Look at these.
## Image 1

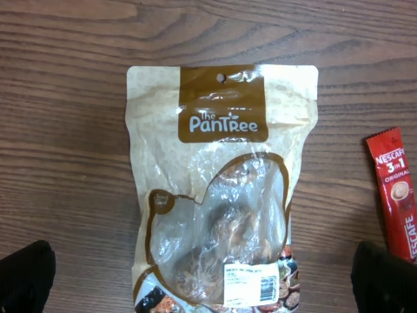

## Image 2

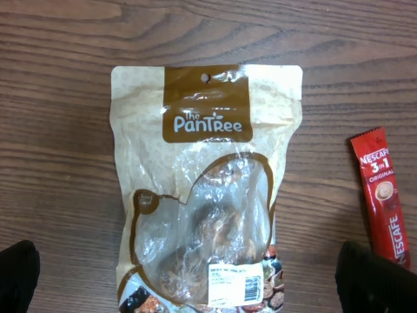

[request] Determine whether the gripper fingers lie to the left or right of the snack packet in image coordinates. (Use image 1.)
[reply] Left.
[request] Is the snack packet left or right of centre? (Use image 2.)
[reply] Right.
